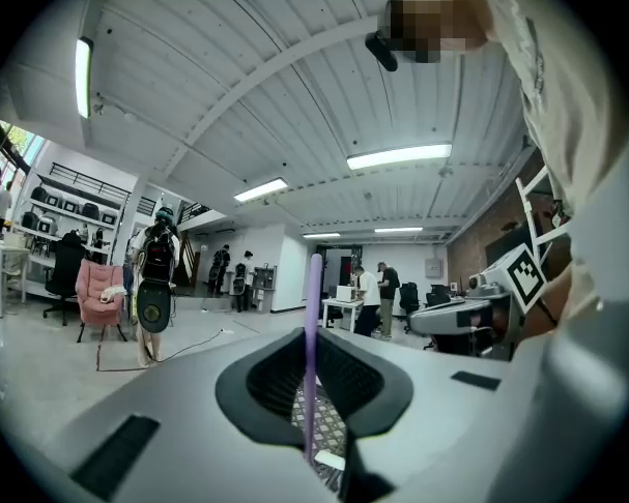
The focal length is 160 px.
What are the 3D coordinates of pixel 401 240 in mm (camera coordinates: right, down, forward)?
(2954, -374, 4926)

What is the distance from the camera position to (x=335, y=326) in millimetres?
3476

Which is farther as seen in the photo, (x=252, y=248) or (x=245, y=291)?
(x=252, y=248)

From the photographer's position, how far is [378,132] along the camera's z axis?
1.582 metres

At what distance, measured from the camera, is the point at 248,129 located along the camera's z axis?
1.646m

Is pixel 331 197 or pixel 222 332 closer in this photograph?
pixel 222 332

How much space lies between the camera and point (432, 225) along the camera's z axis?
11.522ft

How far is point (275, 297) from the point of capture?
14.103ft

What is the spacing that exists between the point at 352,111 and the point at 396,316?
5.661 m

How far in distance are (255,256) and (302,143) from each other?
3809mm

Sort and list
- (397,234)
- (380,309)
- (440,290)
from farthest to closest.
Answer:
(397,234) > (380,309) > (440,290)

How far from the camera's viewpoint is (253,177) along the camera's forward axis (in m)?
2.689

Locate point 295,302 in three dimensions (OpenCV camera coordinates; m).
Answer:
(-0.622, 1.725, 5.065)

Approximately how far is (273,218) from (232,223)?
175.6 centimetres

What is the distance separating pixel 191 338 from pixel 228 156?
2888 mm

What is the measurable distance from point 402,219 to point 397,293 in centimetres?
263.8

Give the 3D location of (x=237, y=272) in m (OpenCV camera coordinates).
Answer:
(-2.184, 0.606, 4.159)

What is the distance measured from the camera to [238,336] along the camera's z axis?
225.9cm

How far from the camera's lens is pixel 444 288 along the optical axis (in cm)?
196.8

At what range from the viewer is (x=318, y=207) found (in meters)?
3.757

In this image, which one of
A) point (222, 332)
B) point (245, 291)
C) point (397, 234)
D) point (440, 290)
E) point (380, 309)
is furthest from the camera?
point (397, 234)

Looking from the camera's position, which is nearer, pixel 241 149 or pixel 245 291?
pixel 241 149

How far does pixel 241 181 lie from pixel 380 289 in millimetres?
3513
